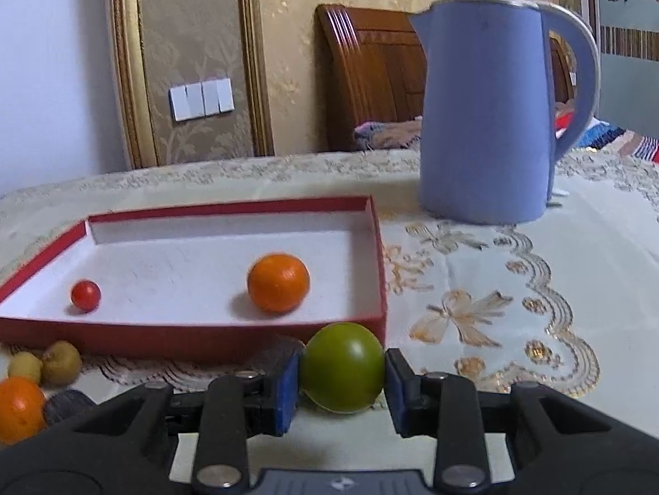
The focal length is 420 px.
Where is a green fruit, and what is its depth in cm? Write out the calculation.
Location: (341, 363)
Edge pixels: (339, 412), (345, 322)
Apparent size = sqrt((345 - 339)^2 + (412 - 322)^2) = 90 px
Real size ≈ 3.0 cm
Depth = focal length * real size / apparent size = 420 * 3.0 / 90 = 14.0 cm
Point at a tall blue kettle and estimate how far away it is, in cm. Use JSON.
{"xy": [490, 149], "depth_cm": 38.4}
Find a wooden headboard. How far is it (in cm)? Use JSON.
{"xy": [379, 66], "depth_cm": 129.5}
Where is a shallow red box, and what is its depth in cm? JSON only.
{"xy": [168, 270], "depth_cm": 35.7}
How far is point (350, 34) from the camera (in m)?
1.210
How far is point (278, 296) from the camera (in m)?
0.278
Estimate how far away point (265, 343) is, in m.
0.231
